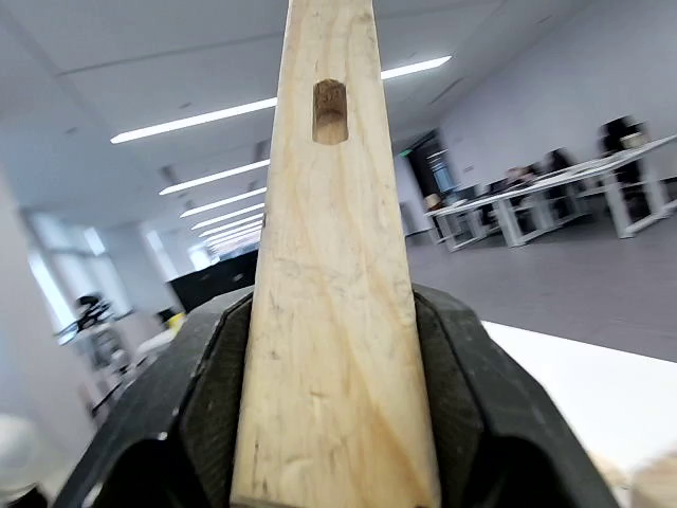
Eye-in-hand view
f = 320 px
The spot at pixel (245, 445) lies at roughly 2.5 inches from the camera.
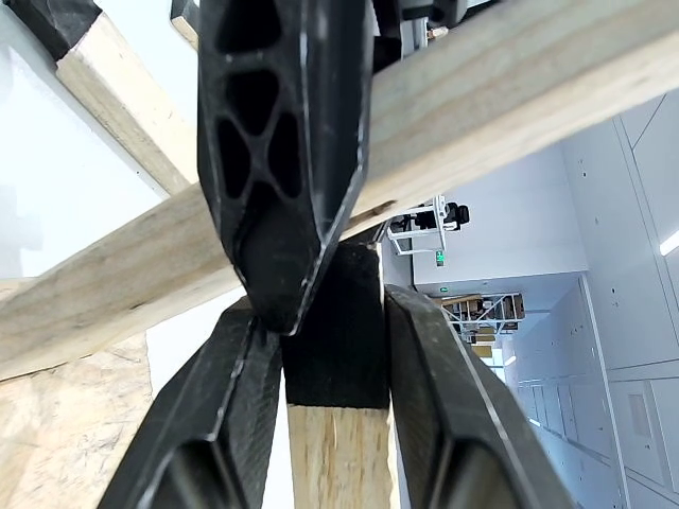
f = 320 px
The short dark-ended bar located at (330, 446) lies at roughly 3.6 inches from the camera.
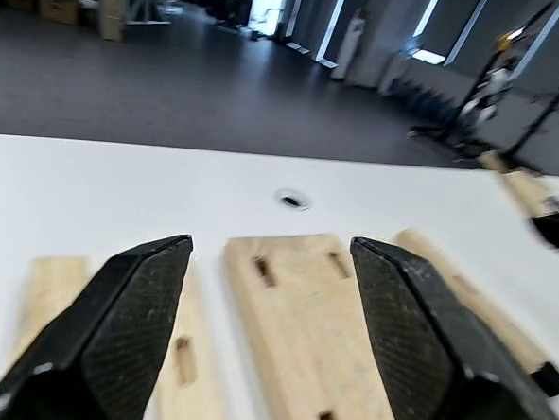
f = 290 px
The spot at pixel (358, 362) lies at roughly 8.3 inches from the camera.
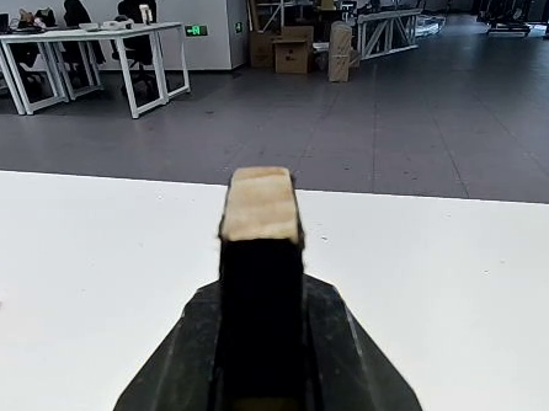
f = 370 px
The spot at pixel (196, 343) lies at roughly 2.6 inches from the camera.
